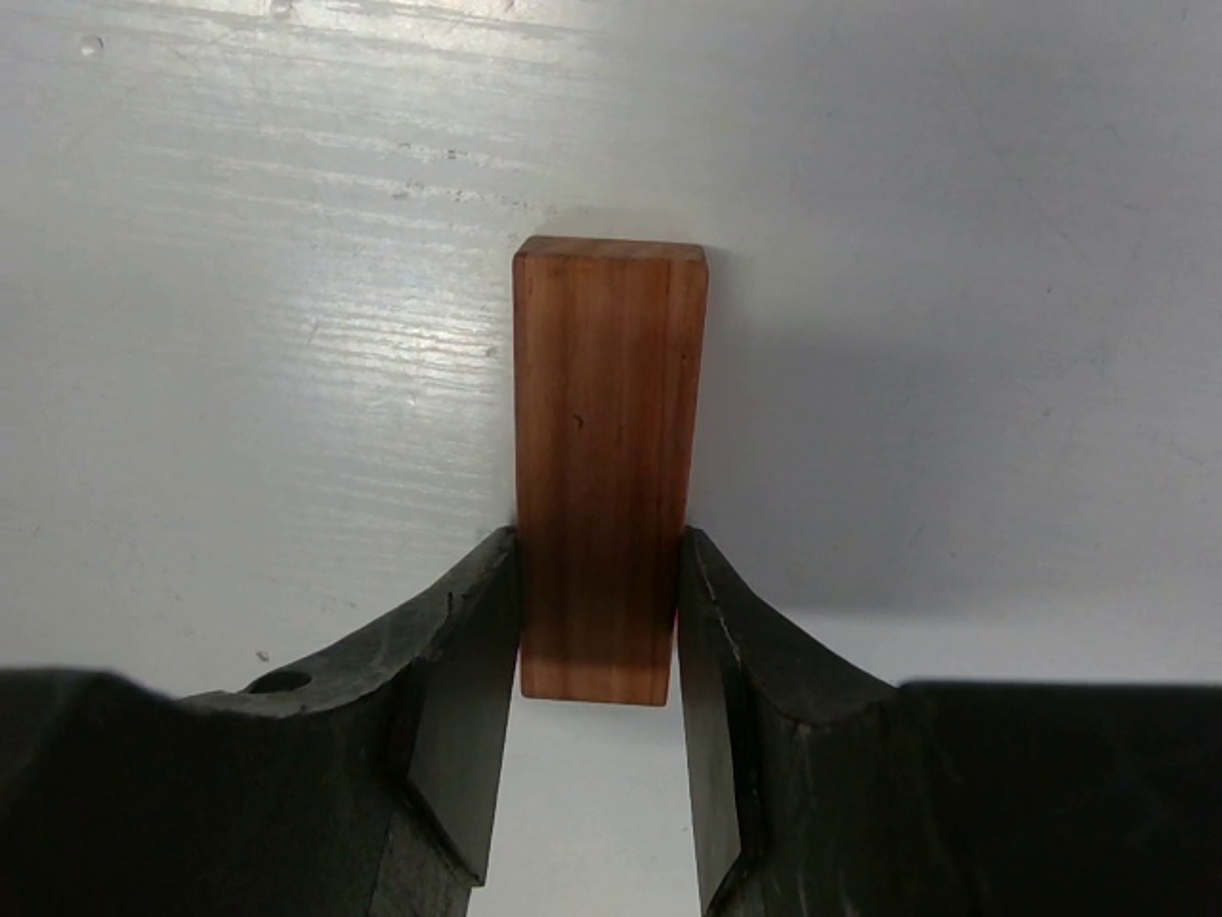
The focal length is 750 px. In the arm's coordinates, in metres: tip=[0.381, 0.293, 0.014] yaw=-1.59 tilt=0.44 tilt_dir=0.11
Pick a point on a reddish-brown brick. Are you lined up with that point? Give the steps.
Reddish-brown brick: pixel (608, 411)
Spot straight below the gripper: (599, 547)
Gap right in the picture ≈ 0.003 m
Gap up in the picture ≈ 0.034 m
Picture right, in the arm's axes = (cos(yaw), sin(yaw)) = (cos(-1.59), sin(-1.59)) = (-0.019, -1.000)
Picture up, in the arm's axes = (-sin(yaw), cos(yaw)) = (1.000, -0.019)
Move = gap right × picture right + gap up × picture up = 0.003 × (-0.019, -1.000) + 0.034 × (1.000, -0.019) = (0.034, -0.004) m
New position = tip + move = (0.381, 0.293) + (0.034, -0.004) = (0.415, 0.289) m
Length of the move = √(0.034² + (-0.004)²) = 0.034 m
Lined up (within 0.02 m)? 0.034 ≥ 0.02, so no
